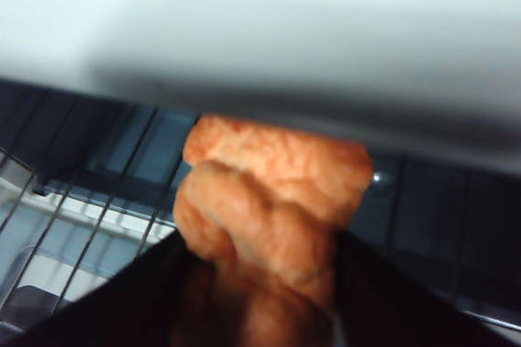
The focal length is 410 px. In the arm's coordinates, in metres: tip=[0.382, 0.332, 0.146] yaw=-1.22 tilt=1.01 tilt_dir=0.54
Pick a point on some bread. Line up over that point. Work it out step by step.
Bread: pixel (272, 194)
Where the gripper would land: (259, 236)
Gap right in the image ≈ 0.012 m
Gap up in the image ≈ -0.003 m
Image right, in the arm's axes = (cos(yaw), sin(yaw)) = (cos(-1.22), sin(-1.22)) = (0.344, -0.939)
Image up, in the arm's axes = (-sin(yaw), cos(yaw)) = (0.939, 0.344)
Move = gap right * image right + gap up * image up = 0.012 * (0.344, -0.939) + (-0.003) * (0.939, 0.344) = (0.001, -0.012) m
Goal = tip + move = (0.382, 0.332) + (0.001, -0.012) = (0.383, 0.320) m
Distance to move = sqrt(0.001^2 + (-0.012)^2) = 0.012 m
Lined up before the move (within 0.02 m)? 0.012 < 0.02, so yes
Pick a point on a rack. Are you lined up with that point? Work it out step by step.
Rack: pixel (68, 222)
Where the gripper would land: (259, 236)
Gap right in the image ≈ -0.124 m
Gap up in the image ≈ 0.043 m
Image right, in the arm's axes = (cos(yaw), sin(yaw)) = (cos(-1.22), sin(-1.22)) = (0.344, -0.939)
Image up, in the arm's axes = (-sin(yaw), cos(yaw)) = (0.939, 0.344)
Move = gap right * image right + gap up * image up = -0.124 * (0.344, -0.939) + 0.043 * (0.939, 0.344) = (-0.002, 0.131) m
Goal = tip + move = (0.382, 0.332) + (-0.002, 0.131) = (0.380, 0.463) m
Distance to move = sqrt((-0.002)^2 + 0.131^2) = 0.131 m
Lined up (within 0.02 m)? 0.131 >= 0.02, so no
